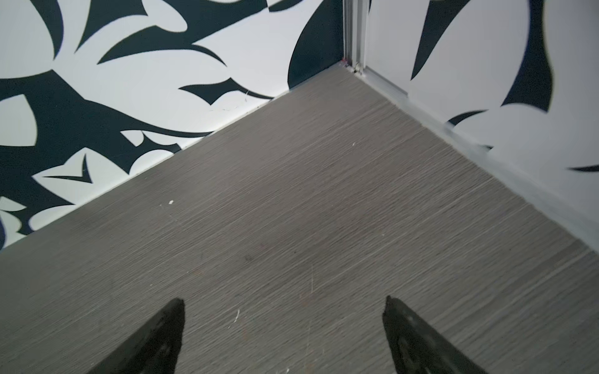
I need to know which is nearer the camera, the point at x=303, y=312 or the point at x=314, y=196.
The point at x=303, y=312

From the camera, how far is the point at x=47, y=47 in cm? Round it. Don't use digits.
Twenty-eight centimetres

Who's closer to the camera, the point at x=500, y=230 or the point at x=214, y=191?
The point at x=500, y=230

